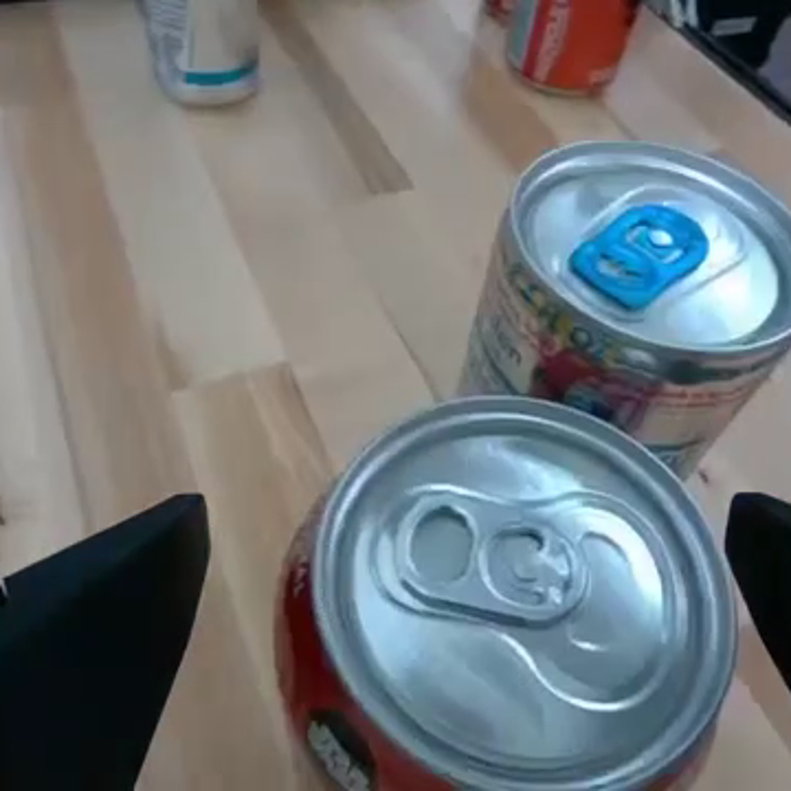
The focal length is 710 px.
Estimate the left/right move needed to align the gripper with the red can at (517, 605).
0.5 cm to the right
